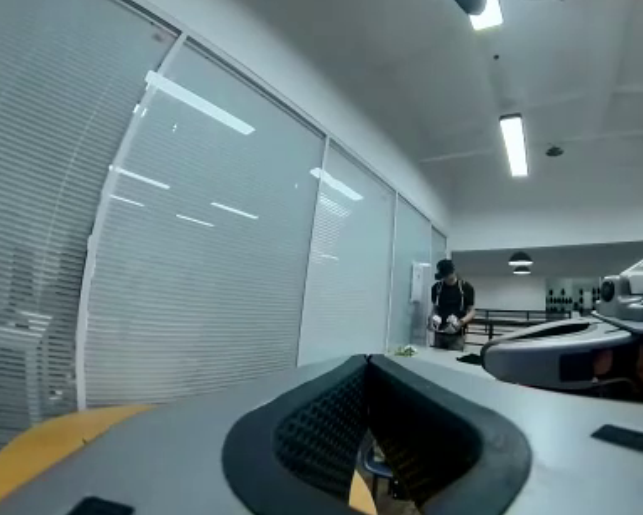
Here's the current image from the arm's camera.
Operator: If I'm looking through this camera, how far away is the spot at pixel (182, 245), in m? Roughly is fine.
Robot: Approximately 1.14 meters
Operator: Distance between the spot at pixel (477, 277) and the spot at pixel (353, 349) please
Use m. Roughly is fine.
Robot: Approximately 4.09 meters
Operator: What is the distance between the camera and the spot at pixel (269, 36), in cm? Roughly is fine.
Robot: Approximately 142 centimeters
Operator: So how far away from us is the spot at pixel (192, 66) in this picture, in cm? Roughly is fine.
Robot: Approximately 110 centimeters
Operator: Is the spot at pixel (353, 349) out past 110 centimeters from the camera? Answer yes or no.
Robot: Yes
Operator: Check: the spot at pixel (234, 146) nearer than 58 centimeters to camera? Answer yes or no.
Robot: No
